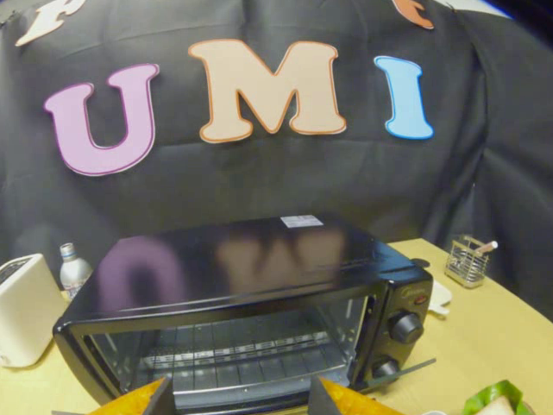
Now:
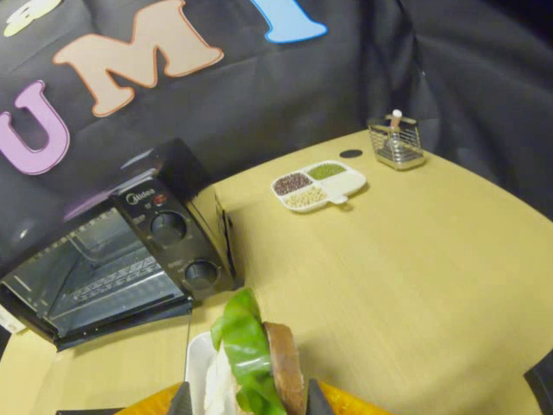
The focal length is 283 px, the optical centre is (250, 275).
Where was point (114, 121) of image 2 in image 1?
[211, 151]
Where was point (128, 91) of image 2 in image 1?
[247, 126]
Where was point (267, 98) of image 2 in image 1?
[363, 188]
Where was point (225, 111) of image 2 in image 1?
[325, 188]
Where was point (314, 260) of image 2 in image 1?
[439, 362]
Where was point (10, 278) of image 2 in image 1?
[98, 332]
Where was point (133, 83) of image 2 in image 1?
[256, 119]
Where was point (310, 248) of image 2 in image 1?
[430, 350]
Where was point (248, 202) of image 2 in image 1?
hidden
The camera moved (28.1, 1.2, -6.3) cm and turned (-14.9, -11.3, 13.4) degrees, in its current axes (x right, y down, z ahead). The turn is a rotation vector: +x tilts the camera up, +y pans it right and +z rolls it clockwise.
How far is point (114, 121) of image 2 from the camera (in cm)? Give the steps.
Match in image 1: (211, 151)
Lens distortion: too large to triangulate
Estimated depth ≈ 55.6 cm
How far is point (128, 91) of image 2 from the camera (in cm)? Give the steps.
Match in image 1: (247, 126)
Lens distortion: too large to triangulate
Estimated depth ≈ 50.1 cm
